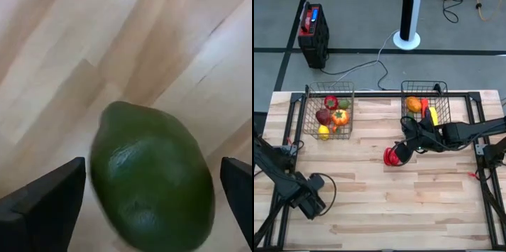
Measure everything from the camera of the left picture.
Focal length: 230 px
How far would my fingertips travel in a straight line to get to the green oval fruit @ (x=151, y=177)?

21 millimetres

